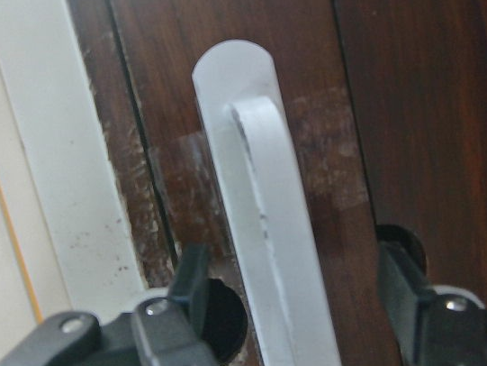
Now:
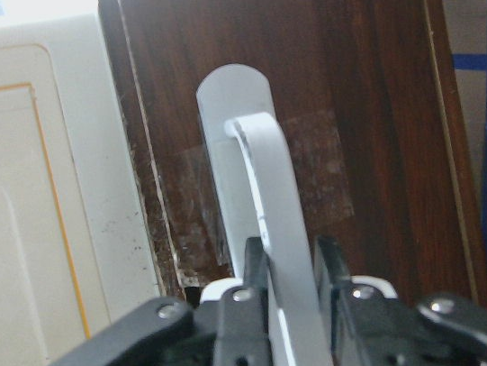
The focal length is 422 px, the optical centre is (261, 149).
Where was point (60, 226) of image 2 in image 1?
[11, 241]
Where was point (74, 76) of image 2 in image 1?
[16, 22]
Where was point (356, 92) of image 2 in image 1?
[438, 36]
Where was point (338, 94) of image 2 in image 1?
[412, 40]
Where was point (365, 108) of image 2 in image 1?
[450, 61]
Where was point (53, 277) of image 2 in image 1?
[7, 310]
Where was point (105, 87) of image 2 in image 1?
[63, 38]
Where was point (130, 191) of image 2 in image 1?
[107, 190]
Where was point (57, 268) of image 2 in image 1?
[11, 298]
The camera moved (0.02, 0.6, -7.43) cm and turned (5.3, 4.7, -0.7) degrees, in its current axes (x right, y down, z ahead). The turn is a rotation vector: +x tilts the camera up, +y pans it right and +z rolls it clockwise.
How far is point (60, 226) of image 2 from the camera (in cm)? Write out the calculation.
In image 1: (11, 241)
Lens distortion: small
Corrected for the turn = (11, 241) rotated by (-5.3, -4.7, 0.7) degrees = (-47, 286)
Shift in x = -47 - 60 = -107 px
Pixels from centre = -47 - 261 = -308 px
Depth = (focal length * move right - pixels from centre * move ahead) / shift = (422 * 0.02 - (-308) * (-7.43)) / (-107) = (8.44 - 2288.44) / (-107) = -2280 / (-107) = 21.3 cm
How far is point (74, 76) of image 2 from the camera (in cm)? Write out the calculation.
In image 1: (16, 22)
Lens distortion: small
Corrected for the turn = (16, 22) rotated by (-5.3, -4.7, 0.7) degrees = (-25, 55)
Shift in x = -25 - 74 = -99 px
Pixels from centre = -25 - 261 = -286 px
Depth = (focal length * move right - pixels from centre * move ahead) / shift = (422 * 0.02 - (-286) * (-7.43)) / (-99) = (8.44 - 2124.98) / (-99) = -2116.54 / (-99) = 21.4 cm
